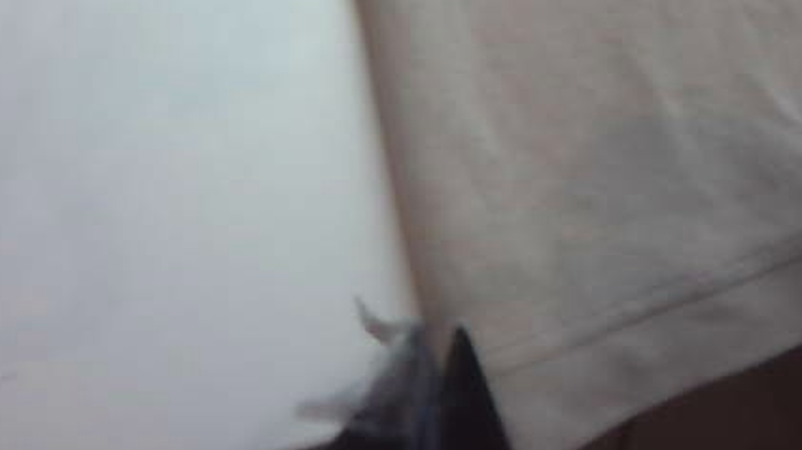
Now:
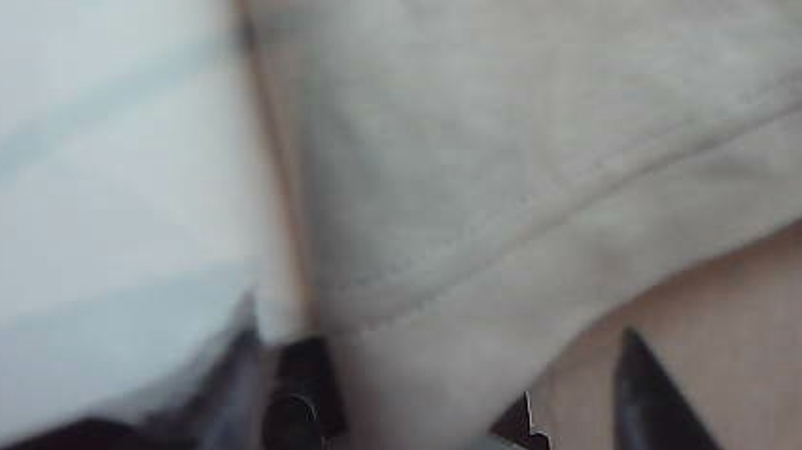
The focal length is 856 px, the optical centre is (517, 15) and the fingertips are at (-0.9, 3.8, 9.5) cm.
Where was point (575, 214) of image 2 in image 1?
[606, 336]
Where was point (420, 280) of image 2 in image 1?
[504, 363]
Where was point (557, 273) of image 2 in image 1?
[596, 374]
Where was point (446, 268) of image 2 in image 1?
[520, 356]
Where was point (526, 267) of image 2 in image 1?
[574, 366]
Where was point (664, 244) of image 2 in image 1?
[677, 366]
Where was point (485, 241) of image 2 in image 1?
[543, 344]
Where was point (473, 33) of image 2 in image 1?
[528, 220]
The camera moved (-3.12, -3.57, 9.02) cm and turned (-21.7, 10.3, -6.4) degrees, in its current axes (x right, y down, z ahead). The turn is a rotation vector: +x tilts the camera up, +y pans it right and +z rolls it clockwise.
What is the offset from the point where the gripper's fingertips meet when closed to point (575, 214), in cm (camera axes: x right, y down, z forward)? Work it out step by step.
Match in image 1: (606, 336)
Lens distortion: small
With the camera's turn undone = (606, 336) rotated by (21.7, -10.3, 6.4) degrees = (433, -3)
Parallax in y = -3 − 214 = -217 px
Pixels from centre = -3 − 15 = -18 px
Depth = (focal length × move down − pixels from centre × move ahead) ÷ parallax = (856 × (-3.57) − (-18) × 9.02) ÷ (-217) = (-3055.92 − (-162.36)) ÷ (-217) = -2893.56 ÷ (-217) = 13.3 cm
Right of the camera = (x − centre x) × depth ÷ focal length = (575 − 517) × 13.3 ÷ 856 = 0.9 cm
Down from the camera = (y − centre y) × depth ÷ focal length = (214 − 15) × 13.3 ÷ 856 = 3.1 cm
Offset = (right, down, depth) − fingertips = (0.9, 3.1, 13.3) − (-0.9, 3.8, 9.5) = (1.8, -0.7, 3.8) cm
Between the fingers? no
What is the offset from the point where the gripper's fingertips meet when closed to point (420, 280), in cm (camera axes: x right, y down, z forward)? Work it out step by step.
Match in image 1: (504, 363)
Lens distortion: small
With the camera's turn undone = (504, 363) rotated by (21.7, -10.3, 6.4) degrees = (334, 13)
Parallax in y = 13 − 280 = -267 px
Pixels from centre = 13 − 15 = -2 px
Depth = (focal length × move down − pixels from centre × move ahead) ÷ parallax = (856 × (-3.57) − (-2) × 9.02) ÷ (-267) = (-3055.92 − (-18.04)) ÷ (-267) = -3037.88 ÷ (-267) = 11.4 cm
Right of the camera = (x − centre x) × depth ÷ focal length = (420 − 517) × 11.4 ÷ 856 = -1.3 cm
Down from the camera = (y − centre y) × depth ÷ focal length = (280 − 15) × 11.4 ÷ 856 = 3.5 cm
Offset = (right, down, depth) − fingertips = (-1.3, 3.5, 11.4) − (-0.9, 3.8, 9.5) = (-0.4, -0.3, 1.9) cm
Between the fingers? no
